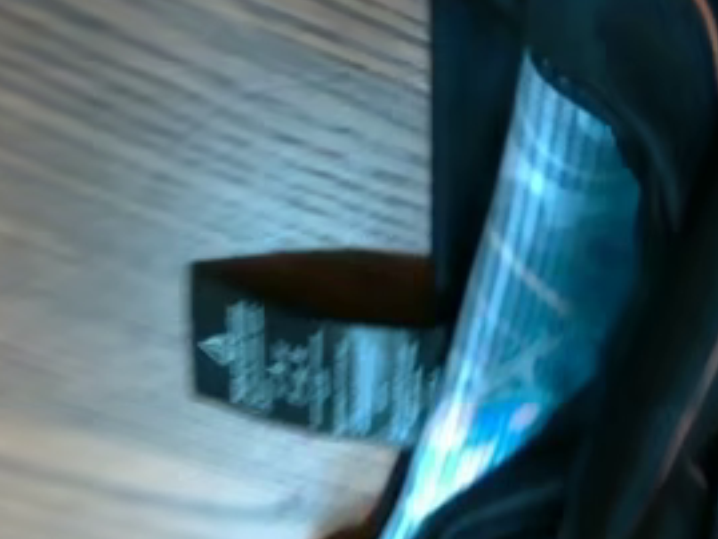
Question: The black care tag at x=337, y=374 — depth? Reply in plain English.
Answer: The black care tag at x=337, y=374 has a depth from the camera of 14.9 cm.

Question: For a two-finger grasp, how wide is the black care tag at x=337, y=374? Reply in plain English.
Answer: Side to side, the width of the black care tag at x=337, y=374 is about 4.5 cm.

